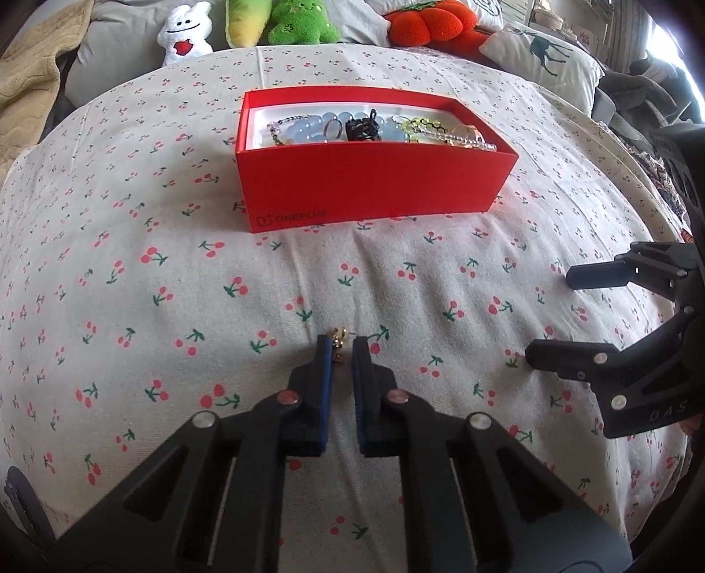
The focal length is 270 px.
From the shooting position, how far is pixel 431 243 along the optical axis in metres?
0.16

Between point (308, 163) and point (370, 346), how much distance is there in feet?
0.30

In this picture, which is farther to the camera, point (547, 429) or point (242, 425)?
point (547, 429)

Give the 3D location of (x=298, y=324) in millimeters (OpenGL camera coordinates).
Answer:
(-19, -21, -122)

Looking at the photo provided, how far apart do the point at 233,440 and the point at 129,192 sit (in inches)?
8.25

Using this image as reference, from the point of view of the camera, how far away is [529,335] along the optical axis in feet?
0.41

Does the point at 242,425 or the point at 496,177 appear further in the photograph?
the point at 496,177

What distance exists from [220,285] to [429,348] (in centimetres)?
10.7

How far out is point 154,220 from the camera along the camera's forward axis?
0.473 feet

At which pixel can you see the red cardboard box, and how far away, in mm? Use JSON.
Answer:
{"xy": [374, 194], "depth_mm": 150}

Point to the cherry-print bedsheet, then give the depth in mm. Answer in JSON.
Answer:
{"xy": [132, 308], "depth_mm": 111}

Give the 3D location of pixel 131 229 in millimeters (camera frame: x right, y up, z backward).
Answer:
(-139, 32, -140)

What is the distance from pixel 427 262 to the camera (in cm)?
14.9

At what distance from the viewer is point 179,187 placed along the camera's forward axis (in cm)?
16.5

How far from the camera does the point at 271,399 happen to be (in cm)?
7.5

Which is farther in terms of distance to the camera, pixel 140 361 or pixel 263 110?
pixel 263 110

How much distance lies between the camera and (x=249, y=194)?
0.13m

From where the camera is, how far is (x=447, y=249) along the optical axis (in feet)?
0.51
